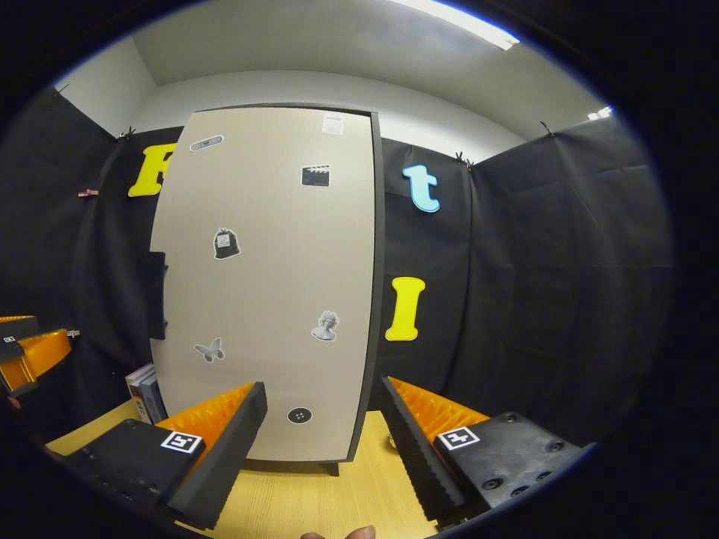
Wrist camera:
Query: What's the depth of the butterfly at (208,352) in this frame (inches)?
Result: About 9.6 inches
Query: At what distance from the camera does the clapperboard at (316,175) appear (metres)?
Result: About 0.304 metres
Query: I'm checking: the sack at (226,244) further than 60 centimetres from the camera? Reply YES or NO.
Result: NO
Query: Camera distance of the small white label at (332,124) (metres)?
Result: About 0.319 metres
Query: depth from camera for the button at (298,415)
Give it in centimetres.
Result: About 27.7 centimetres
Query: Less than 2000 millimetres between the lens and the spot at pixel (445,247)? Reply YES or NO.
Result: YES
